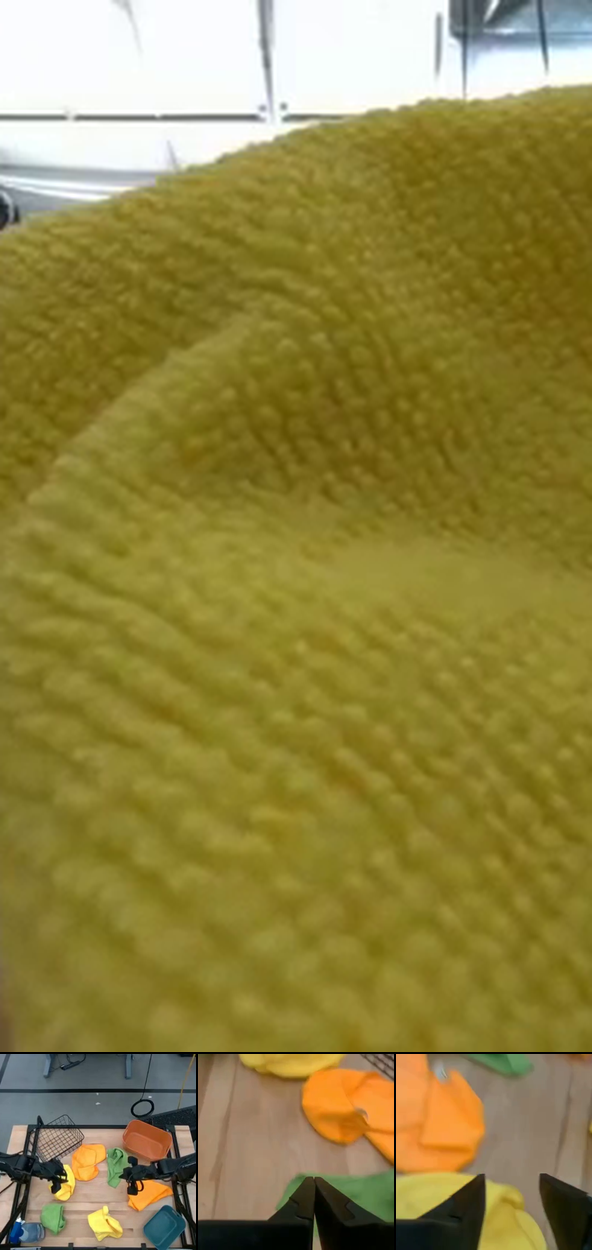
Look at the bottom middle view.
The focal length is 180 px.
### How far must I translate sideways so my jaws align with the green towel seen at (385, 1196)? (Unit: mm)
Right 105 mm.

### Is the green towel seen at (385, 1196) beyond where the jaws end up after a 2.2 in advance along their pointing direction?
Yep.

